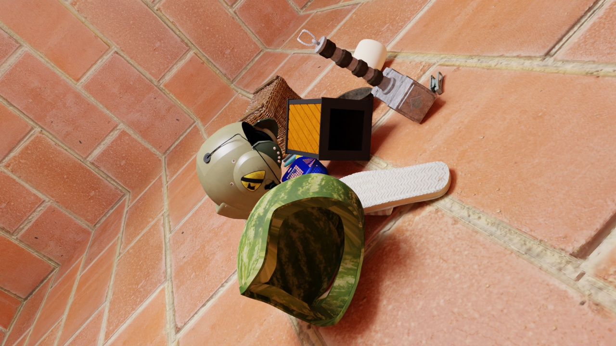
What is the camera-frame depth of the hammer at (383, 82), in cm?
100.4
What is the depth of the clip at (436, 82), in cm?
104.6
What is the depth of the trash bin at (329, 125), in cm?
107.7
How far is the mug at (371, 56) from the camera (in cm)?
135.3
